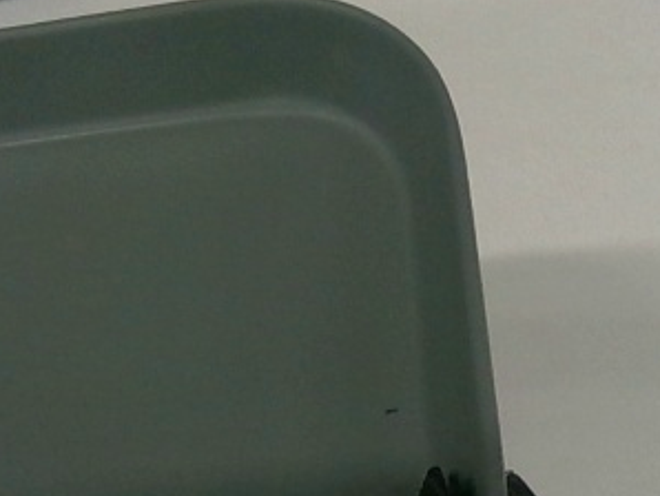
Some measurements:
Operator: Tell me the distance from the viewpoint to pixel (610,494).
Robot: Pixel (610,494) sits about 19 centimetres away.
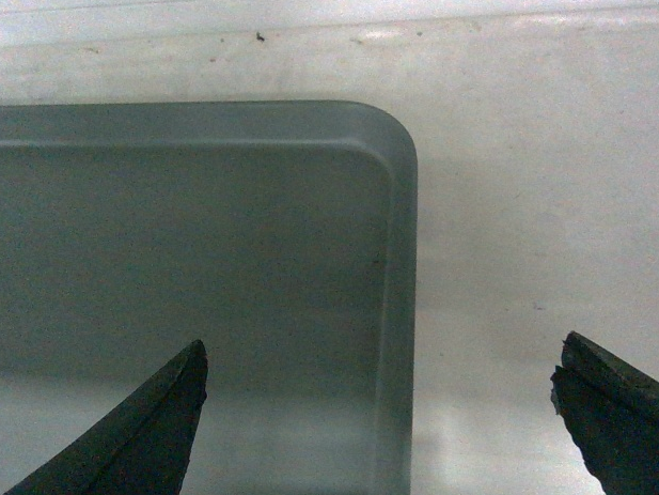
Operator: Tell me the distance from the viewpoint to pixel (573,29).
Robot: Pixel (573,29) sits about 19 centimetres away.
